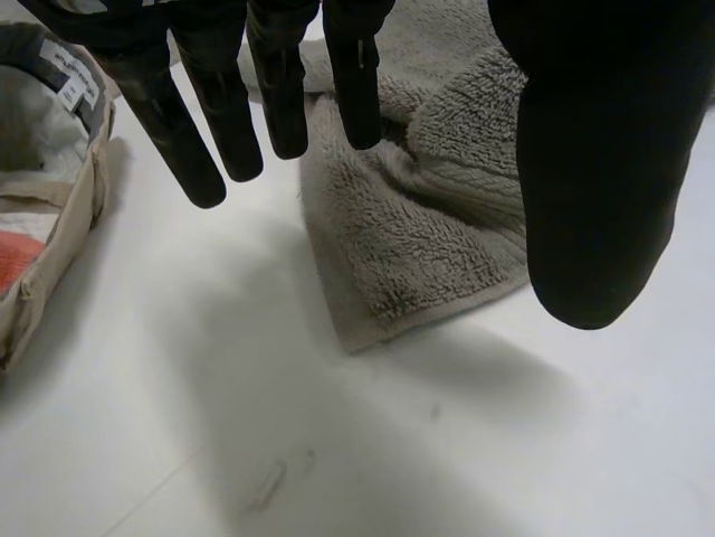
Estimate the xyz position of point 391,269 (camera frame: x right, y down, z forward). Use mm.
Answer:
(13, -1, 172)

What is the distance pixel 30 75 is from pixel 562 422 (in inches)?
17.52

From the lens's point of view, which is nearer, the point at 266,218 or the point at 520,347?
the point at 520,347

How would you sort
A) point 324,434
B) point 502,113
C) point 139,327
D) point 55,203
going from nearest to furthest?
point 324,434 < point 502,113 < point 139,327 < point 55,203

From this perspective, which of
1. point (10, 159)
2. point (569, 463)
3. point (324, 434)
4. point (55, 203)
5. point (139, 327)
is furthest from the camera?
point (10, 159)

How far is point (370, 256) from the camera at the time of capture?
0.589ft

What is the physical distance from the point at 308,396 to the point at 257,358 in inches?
1.19

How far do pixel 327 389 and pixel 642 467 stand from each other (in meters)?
0.09

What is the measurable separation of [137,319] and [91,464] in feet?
0.22

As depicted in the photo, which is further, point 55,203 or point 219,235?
point 55,203

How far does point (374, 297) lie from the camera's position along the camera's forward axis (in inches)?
6.57

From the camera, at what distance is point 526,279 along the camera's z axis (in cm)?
15.8

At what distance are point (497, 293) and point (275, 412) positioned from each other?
88 millimetres

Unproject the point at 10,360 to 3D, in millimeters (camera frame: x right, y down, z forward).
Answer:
(-154, 39, 192)

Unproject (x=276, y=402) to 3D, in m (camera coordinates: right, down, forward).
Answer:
(-0.029, 0.046, 0.154)

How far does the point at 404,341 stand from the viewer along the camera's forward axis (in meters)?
0.15

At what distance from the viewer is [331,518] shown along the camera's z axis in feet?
0.41

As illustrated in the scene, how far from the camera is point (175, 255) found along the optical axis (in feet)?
0.77

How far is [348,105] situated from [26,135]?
378 millimetres

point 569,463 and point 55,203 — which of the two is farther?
point 55,203

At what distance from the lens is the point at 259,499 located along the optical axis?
133mm

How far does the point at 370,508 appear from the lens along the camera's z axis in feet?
0.40

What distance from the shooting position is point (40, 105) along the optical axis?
1.191 feet
